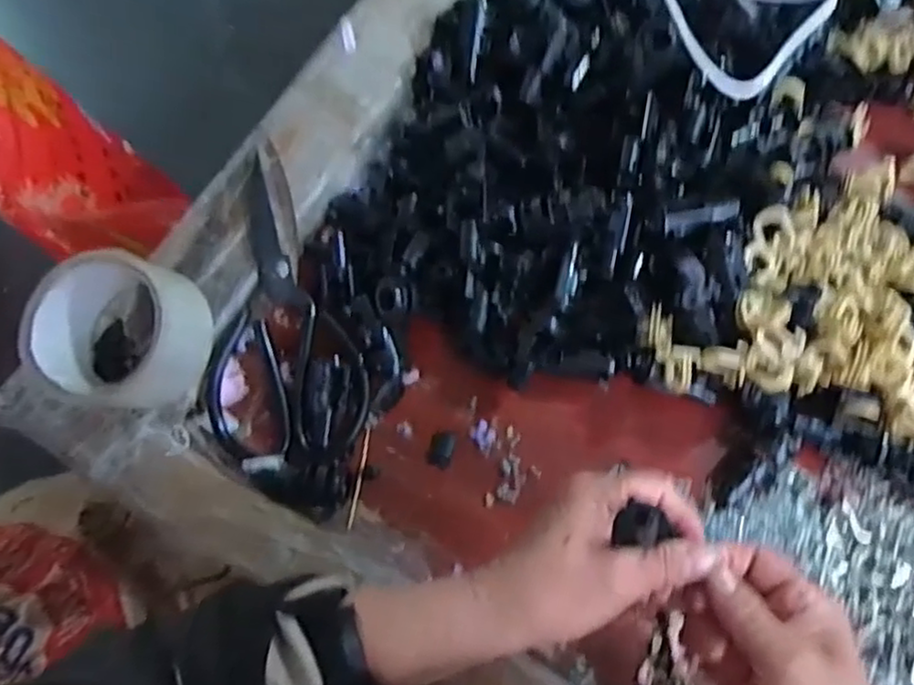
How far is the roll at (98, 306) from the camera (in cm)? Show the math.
Opposite edges: (18, 331), (214, 331)
Physical span: about 11.6 cm
Span in the image = 214 - 18 = 196 px
Focal length: about 690 px
Depth = focal length * physical span / span in the image = 690 * 11.6 / 196 = 40.8 cm
